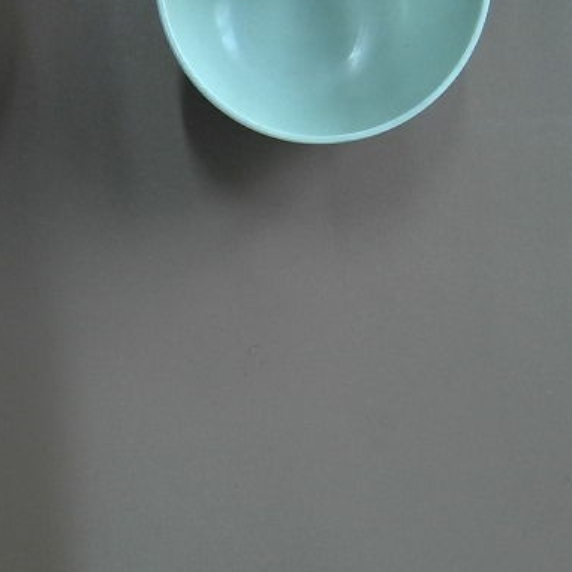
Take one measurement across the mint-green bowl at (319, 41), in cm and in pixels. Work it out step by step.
Real size ≈ 12.4 cm
Opposite edges: (169, 41), (475, 41)
Size in the image = 475 − 169 = 306 px
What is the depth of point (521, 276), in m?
0.345
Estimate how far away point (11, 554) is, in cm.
34.9
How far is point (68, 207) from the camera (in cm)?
33.9
